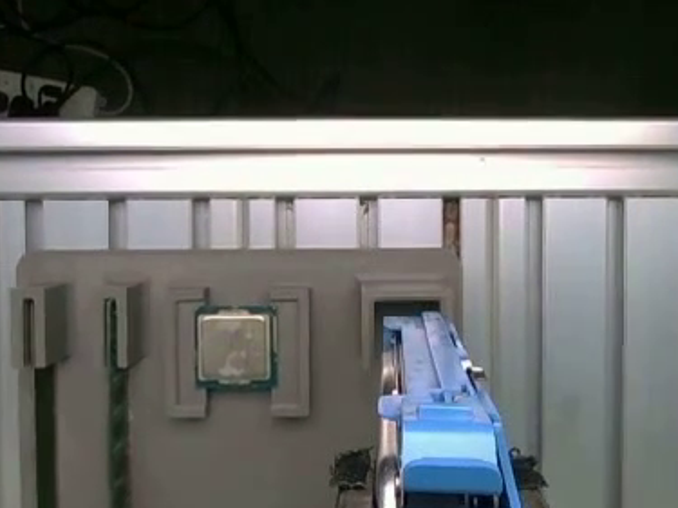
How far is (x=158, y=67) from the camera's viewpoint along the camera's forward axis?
1156mm

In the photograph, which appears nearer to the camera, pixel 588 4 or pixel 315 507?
pixel 315 507

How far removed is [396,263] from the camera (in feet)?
1.10

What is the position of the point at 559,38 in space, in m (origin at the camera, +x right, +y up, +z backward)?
(0.359, 0.350, -1.125)

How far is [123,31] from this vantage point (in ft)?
3.78

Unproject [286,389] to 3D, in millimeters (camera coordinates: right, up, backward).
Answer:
(-23, -61, -331)

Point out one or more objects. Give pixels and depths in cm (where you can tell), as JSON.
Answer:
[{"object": "tray", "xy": [324, 494]}, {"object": "disk", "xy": [447, 474], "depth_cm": 12.4}]

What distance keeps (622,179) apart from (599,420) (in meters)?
0.12

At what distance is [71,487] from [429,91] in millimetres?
919

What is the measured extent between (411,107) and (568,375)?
0.85 metres

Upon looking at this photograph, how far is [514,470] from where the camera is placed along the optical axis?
13.8 centimetres

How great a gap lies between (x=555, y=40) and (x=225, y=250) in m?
0.95

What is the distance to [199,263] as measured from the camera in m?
0.34

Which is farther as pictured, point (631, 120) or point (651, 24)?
point (651, 24)

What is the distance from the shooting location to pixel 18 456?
353mm

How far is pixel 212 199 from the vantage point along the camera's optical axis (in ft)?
1.12

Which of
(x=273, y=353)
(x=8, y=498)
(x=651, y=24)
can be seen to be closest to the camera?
(x=273, y=353)

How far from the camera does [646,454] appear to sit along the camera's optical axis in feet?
1.13
